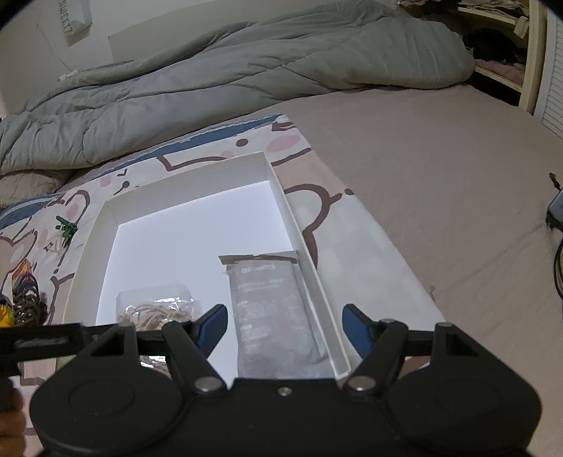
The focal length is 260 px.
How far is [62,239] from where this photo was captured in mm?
374

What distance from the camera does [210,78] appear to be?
23.05 inches

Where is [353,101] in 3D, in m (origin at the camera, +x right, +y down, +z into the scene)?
(0.181, -0.387, 0.620)

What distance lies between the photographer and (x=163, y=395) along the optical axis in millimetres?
48

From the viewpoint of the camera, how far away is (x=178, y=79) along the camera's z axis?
1.911ft

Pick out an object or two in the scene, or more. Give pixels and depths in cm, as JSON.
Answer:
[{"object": "grey sachet", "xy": [271, 306], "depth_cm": 22.4}, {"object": "grey duvet", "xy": [229, 70], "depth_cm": 58.7}]

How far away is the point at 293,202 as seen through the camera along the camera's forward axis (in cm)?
33.5

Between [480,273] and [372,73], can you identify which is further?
[372,73]

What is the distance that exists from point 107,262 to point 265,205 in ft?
0.809

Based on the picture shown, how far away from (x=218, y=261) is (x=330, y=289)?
5.20 inches

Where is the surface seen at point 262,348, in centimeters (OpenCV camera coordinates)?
(-2.0, 8.4, 19.8)

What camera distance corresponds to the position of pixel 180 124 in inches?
23.23

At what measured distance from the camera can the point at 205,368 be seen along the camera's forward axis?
6.2 centimetres

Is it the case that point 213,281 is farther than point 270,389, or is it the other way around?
point 213,281

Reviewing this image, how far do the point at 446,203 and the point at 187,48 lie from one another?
977mm

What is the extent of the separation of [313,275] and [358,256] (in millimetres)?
65

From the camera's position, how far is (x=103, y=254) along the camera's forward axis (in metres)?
0.310

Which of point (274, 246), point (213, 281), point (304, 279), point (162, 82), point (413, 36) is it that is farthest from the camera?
point (413, 36)
